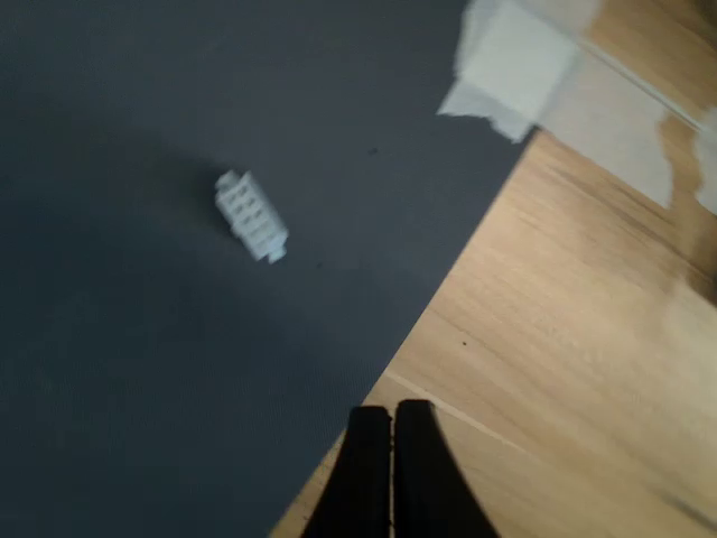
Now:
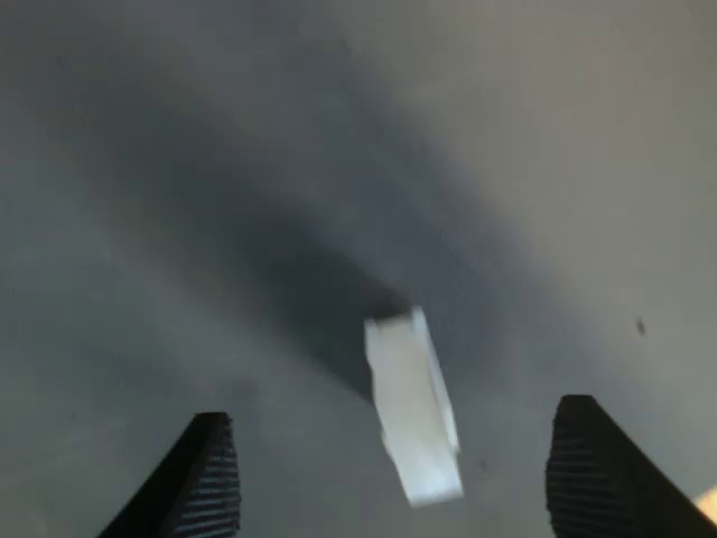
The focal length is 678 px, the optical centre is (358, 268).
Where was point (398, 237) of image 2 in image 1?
[218, 131]
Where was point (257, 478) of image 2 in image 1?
[180, 317]
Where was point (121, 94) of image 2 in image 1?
[43, 85]
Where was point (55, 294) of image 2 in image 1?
[27, 216]
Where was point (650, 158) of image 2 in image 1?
[337, 53]
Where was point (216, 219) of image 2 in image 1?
[111, 145]
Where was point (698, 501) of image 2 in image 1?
[458, 262]
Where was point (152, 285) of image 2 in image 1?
[84, 196]
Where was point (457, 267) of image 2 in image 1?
[257, 142]
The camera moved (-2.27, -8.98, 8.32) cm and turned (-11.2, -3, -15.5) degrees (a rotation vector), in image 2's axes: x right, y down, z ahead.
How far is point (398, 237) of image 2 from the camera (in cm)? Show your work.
In image 1: (218, 131)
Lens distortion: small
Corrected for the turn = (218, 131) rotated by (11.2, 3, 15.5) degrees = (309, -42)
Parallax in y = -42 - 237 = -279 px
Pixels from centre = -42 - 268 = -310 px
Depth = (focal length × move down - pixels from centre × move ahead) / parallax = (678 × (-8.98) - (-310) × 8.32) / (-279) = (-6088.44 - (-2579.2)) / (-279) = -3509.24 / (-279) = 12.6 cm
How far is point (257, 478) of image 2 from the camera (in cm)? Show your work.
In image 1: (180, 317)
Lens distortion: small
Corrected for the turn = (180, 317) rotated by (11.2, 3, 15.5) degrees = (227, 141)
Parallax in y = 141 - 478 = -337 px
Pixels from centre = 141 - 268 = -127 px
Depth = (focal length × move down - pixels from centre × move ahead) / parallax = (678 × (-8.98) - (-127) × 8.32) / (-337) = (-6088.44 - (-1056.64)) / (-337) = -5031.8 / (-337) = 14.9 cm
